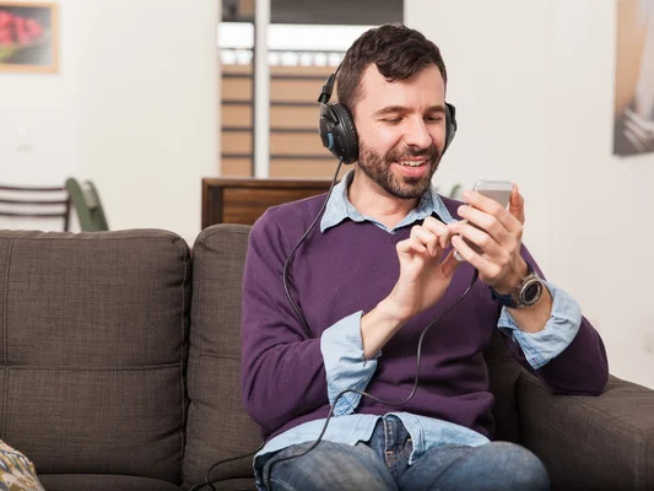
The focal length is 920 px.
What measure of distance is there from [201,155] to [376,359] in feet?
16.0

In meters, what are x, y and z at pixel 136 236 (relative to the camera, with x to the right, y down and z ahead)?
(-0.34, -0.02, 1.63)

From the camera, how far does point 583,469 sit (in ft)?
4.31

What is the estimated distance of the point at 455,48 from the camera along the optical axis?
5.37 m

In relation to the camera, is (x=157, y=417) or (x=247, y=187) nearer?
(x=157, y=417)

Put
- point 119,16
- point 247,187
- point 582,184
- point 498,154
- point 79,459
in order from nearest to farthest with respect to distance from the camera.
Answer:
point 79,459, point 247,187, point 582,184, point 498,154, point 119,16

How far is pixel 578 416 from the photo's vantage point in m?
1.33

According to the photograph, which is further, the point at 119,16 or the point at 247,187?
the point at 119,16

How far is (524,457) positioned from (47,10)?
19.3 feet

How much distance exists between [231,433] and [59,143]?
510cm

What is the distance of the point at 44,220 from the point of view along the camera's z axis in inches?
249

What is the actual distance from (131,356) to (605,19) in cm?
292

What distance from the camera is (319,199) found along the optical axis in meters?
1.51

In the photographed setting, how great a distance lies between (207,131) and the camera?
602cm

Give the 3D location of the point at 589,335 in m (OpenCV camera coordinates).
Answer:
(0.38, 0.13, 1.32)

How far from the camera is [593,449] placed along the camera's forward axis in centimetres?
129

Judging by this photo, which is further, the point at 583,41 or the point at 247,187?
the point at 583,41

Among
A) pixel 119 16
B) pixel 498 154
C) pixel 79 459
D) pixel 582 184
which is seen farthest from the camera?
pixel 119 16

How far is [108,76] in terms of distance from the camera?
604 centimetres

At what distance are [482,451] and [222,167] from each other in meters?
5.19

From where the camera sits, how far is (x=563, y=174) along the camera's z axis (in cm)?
429

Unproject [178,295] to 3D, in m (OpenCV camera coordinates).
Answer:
(-0.26, 0.09, 1.62)

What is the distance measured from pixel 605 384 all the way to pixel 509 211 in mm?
350
